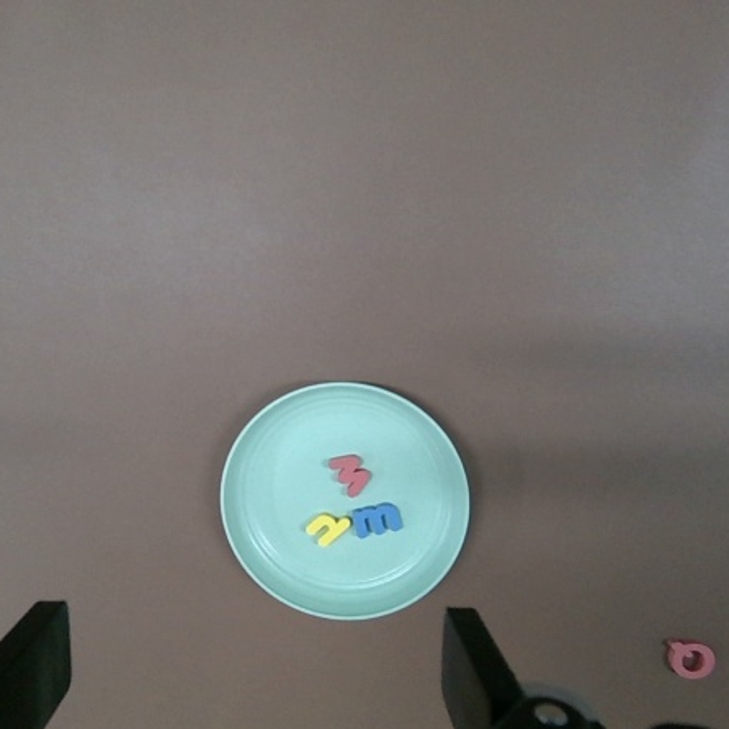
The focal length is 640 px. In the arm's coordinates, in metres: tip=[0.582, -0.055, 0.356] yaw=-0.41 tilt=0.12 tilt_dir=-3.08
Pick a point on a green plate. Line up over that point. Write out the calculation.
Green plate: pixel (280, 483)
Where the gripper would land: (333, 412)
Offset right in the picture ≈ -0.046 m
Offset up in the picture ≈ -0.060 m
Picture right, in the arm's axes = (cos(yaw), sin(yaw)) = (cos(-0.41), sin(-0.41)) = (0.917, -0.399)
Picture up, in the arm's axes = (-sin(yaw), cos(yaw)) = (0.399, 0.917)
Move = offset right · picture right + offset up · picture up = -0.046 · (0.917, -0.399) + (-0.060) · (0.399, 0.917) = (-0.066, -0.037) m
Goal = tip + move = (0.582, -0.055) + (-0.066, -0.037) = (0.516, -0.092) m
Distance to move = √((-0.066)² + (-0.037)²) = 0.076 m
Lined up to begin with (within 0.02 m)? 0.076 ≥ 0.02, so no
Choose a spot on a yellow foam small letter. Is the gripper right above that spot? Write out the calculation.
Yellow foam small letter: pixel (334, 527)
Where the gripper would land: (333, 412)
Offset right in the picture ≈ -0.001 m
Offset up in the picture ≈ -0.096 m
Picture right, in the arm's axes = (cos(yaw), sin(yaw)) = (cos(-0.41), sin(-0.41)) = (0.917, -0.399)
Picture up, in the arm's axes = (-sin(yaw), cos(yaw)) = (0.399, 0.917)
Move = offset right · picture right + offset up · picture up = -0.001 · (0.917, -0.399) + (-0.096) · (0.399, 0.917) = (-0.039, -0.088) m
Goal = tip + move = (0.582, -0.055) + (-0.039, -0.088) = (0.543, -0.143) m
Distance to move = √((-0.039)² + (-0.088)²) = 0.096 m
Lined up (within 0.02 m)? 0.096 ≥ 0.02, so no
